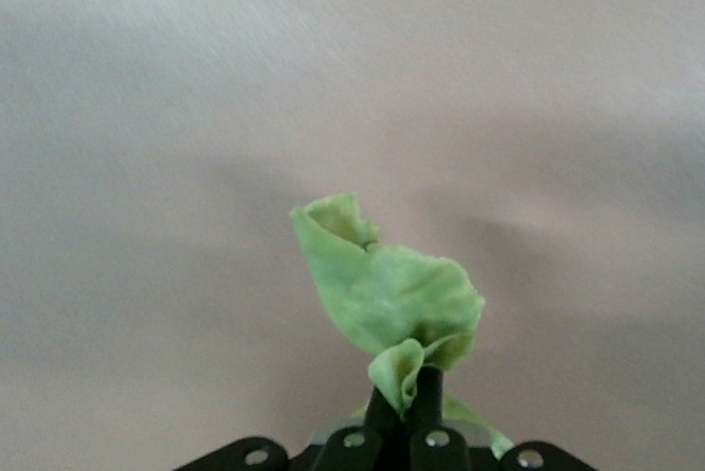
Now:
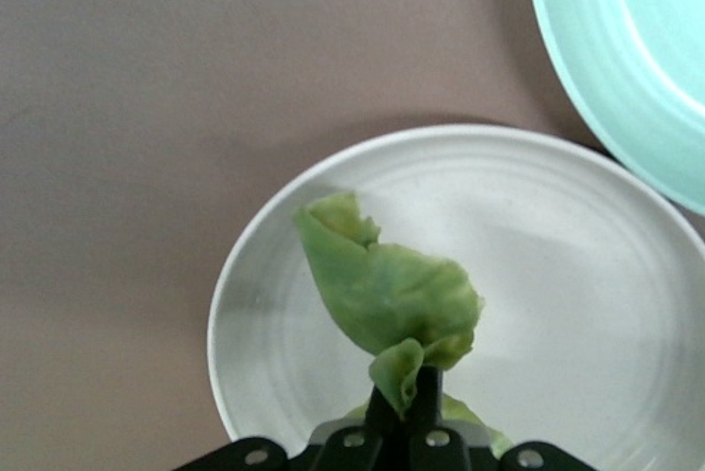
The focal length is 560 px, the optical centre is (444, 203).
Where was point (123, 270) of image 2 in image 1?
out of view
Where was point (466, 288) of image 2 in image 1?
moved
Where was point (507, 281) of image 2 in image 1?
out of view
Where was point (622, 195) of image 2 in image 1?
out of view
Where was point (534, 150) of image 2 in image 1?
out of view
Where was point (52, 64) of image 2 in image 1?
out of view
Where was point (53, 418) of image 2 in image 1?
out of view
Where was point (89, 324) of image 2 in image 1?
out of view
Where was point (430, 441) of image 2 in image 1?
on the gripper
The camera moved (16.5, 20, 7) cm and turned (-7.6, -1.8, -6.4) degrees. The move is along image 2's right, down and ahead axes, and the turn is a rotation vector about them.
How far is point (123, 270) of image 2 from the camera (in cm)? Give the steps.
Same point in image 1: out of view, so can't triangulate
Depth ~ 22.9 cm
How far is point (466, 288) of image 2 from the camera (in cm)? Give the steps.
Same point in image 1: it moved, so can't triangulate
Depth ~ 14.7 cm
